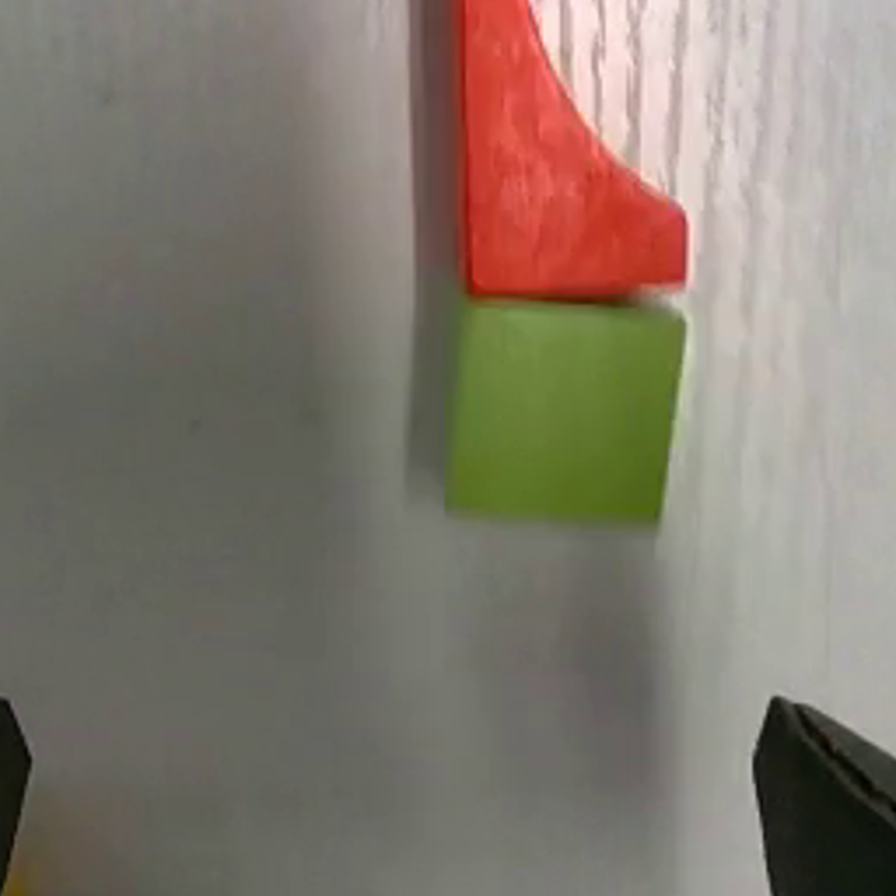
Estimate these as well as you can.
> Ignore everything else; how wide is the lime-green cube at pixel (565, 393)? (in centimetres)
About 2.4cm
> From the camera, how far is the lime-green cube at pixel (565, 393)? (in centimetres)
About 15.2cm
